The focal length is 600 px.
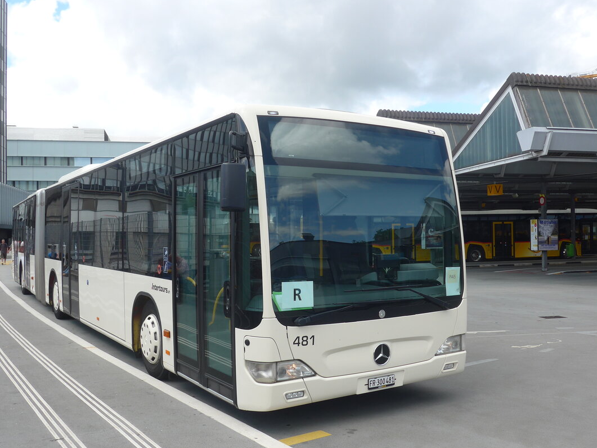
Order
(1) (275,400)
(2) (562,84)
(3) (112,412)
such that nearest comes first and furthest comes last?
(1) (275,400) → (3) (112,412) → (2) (562,84)

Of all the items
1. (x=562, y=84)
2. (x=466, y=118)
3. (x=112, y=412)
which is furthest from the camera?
(x=466, y=118)

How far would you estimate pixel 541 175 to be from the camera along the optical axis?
80.9 feet

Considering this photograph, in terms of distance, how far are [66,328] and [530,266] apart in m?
26.3

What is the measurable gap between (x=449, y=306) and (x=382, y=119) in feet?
6.73

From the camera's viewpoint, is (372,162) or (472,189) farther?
(472,189)

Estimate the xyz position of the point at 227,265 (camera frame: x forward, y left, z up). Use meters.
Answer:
(5.41, 0.65, -0.37)

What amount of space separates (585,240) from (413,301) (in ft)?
123

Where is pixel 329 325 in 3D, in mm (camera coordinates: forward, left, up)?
(5329, -277, -912)

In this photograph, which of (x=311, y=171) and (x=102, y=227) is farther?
(x=102, y=227)

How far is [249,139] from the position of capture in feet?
17.2

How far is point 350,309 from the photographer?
544 centimetres

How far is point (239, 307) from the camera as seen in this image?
5210mm

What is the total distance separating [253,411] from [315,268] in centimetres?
176

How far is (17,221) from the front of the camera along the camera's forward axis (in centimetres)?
2014

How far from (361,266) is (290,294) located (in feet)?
2.62

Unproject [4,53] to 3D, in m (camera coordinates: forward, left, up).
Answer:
(77.04, 38.32, 22.17)

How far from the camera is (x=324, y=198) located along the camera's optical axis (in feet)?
18.0

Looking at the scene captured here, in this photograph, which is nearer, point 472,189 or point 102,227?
point 102,227

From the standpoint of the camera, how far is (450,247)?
6266mm

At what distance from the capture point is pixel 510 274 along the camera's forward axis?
2614 cm

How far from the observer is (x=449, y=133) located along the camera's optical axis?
27.8 meters

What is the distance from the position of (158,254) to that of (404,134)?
315cm
